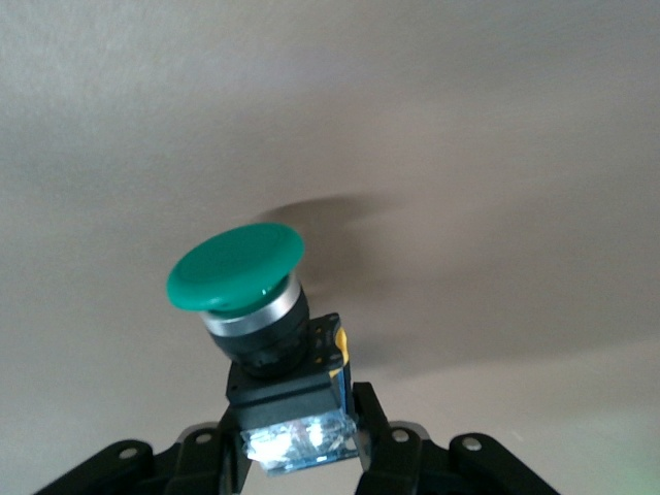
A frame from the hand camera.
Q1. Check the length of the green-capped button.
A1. I make the green-capped button about 3.6 cm.

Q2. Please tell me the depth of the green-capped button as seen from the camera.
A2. It's about 9.9 cm away.

